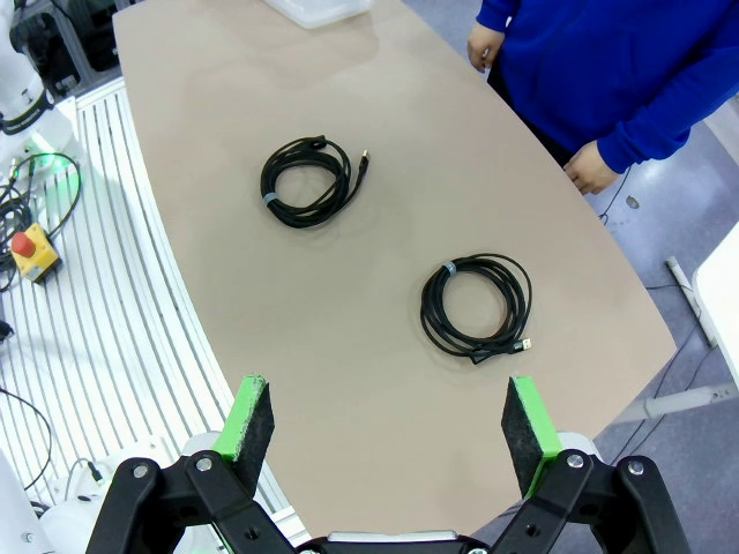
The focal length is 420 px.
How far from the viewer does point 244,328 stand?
48.1 cm

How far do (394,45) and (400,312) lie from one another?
0.524 meters

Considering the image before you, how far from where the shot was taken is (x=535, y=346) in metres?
0.515

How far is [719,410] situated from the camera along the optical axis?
4.706 feet

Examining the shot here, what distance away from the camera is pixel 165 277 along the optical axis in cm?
64.2

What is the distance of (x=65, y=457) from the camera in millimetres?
508

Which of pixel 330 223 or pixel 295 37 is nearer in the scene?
pixel 330 223

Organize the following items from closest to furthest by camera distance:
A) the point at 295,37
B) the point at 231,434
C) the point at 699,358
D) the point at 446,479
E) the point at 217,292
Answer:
the point at 231,434 → the point at 446,479 → the point at 217,292 → the point at 295,37 → the point at 699,358

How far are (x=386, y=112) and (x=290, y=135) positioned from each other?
15.9 cm

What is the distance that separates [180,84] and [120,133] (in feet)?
0.802

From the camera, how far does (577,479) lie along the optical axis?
82 millimetres

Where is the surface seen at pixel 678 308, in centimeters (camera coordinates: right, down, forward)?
(145.6, 10.4, 159.9)

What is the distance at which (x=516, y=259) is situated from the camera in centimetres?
55.8

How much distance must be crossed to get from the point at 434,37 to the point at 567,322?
23.63 inches

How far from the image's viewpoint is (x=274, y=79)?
635mm

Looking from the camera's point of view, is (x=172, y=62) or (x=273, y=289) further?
(x=172, y=62)

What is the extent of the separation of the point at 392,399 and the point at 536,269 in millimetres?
273

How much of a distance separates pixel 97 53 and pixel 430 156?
2.108m

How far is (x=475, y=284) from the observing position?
53.6 centimetres

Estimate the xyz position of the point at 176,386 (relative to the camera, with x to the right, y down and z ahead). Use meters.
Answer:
(-0.301, 0.153, 0.583)

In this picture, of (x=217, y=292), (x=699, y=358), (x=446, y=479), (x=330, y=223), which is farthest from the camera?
(x=699, y=358)

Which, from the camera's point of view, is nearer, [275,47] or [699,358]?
[275,47]

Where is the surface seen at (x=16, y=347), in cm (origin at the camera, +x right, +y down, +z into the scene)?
(-65.0, 11.2, 55.7)
